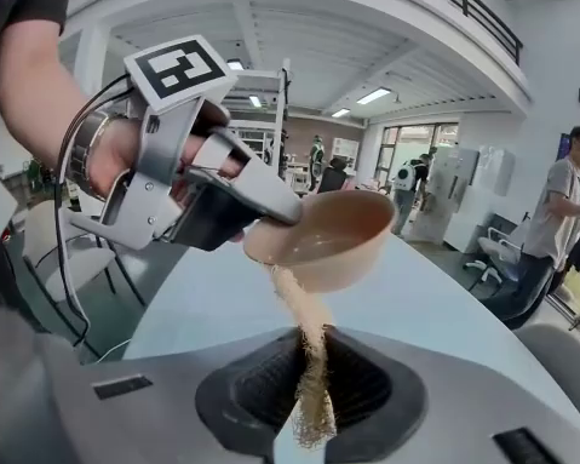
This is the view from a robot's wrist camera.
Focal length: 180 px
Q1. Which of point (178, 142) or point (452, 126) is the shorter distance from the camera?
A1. point (178, 142)

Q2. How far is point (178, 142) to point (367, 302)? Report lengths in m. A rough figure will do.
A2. about 0.4 metres

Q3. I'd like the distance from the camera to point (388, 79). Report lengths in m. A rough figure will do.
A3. about 2.4 metres

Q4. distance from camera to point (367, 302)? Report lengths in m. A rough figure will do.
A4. about 0.3 metres

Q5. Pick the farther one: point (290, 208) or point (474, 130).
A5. point (474, 130)

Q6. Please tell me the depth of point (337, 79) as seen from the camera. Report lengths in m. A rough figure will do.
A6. about 3.0 metres

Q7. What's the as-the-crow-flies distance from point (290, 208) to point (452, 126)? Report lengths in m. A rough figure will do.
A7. about 4.7 metres

